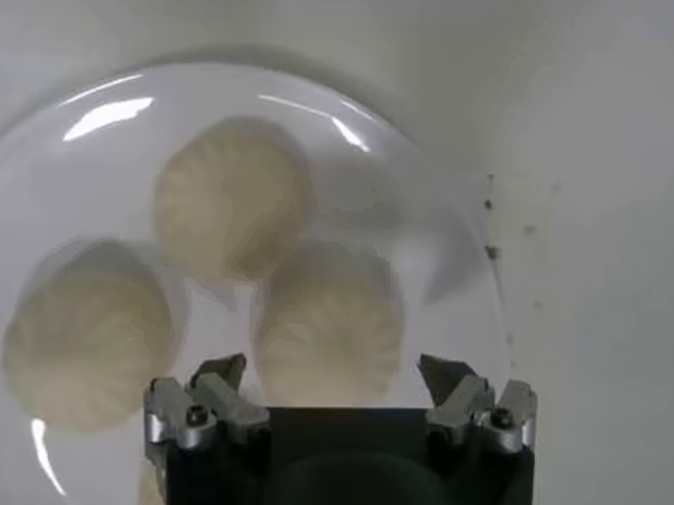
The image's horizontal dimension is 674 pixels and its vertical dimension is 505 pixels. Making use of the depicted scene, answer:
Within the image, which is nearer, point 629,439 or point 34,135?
point 34,135

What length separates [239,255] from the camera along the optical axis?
24.3 centimetres

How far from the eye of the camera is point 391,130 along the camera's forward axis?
248 mm

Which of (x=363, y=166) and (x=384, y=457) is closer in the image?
(x=384, y=457)

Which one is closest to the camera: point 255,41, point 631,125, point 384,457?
point 384,457

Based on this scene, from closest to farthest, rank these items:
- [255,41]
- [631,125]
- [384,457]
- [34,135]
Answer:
[384,457] → [34,135] → [255,41] → [631,125]

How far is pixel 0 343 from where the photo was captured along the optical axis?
22.0 cm

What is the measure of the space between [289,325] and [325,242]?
49mm

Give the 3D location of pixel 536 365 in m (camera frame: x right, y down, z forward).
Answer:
(0.118, 0.067, 0.278)

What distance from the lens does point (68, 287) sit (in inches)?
8.97

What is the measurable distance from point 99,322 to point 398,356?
0.524ft

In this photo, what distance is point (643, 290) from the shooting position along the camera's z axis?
11.43 inches

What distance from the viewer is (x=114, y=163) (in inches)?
9.03

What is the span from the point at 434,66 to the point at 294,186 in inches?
4.47

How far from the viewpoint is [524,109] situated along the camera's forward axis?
0.283 metres

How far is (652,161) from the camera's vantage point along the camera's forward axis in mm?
294

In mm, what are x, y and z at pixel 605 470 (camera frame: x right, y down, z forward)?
(161, 131, 283)

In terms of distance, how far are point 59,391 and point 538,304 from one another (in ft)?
0.884

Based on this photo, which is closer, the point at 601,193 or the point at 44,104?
the point at 44,104

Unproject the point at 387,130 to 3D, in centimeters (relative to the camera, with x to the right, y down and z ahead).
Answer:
(2.6, -6.5, 24.7)

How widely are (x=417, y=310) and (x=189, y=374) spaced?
0.419ft

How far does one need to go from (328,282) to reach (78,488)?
0.549 ft

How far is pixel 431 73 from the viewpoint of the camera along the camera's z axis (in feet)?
0.901
